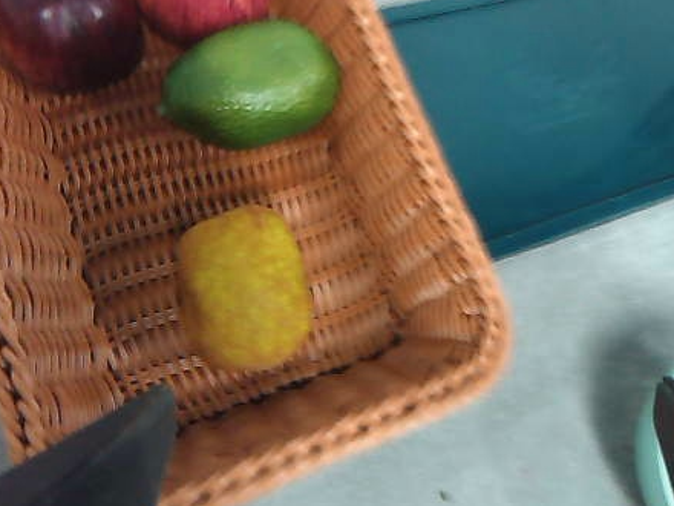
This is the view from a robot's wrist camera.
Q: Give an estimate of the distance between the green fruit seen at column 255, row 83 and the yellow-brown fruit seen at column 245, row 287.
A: Roughly 9.5 cm
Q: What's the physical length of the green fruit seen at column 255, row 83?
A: Roughly 8.5 cm
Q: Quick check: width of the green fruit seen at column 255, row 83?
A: Roughly 5.5 cm
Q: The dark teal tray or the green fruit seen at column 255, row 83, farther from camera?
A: The dark teal tray
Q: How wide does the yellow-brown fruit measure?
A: Roughly 5.1 cm
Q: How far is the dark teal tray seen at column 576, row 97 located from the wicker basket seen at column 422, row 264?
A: Roughly 17.4 cm
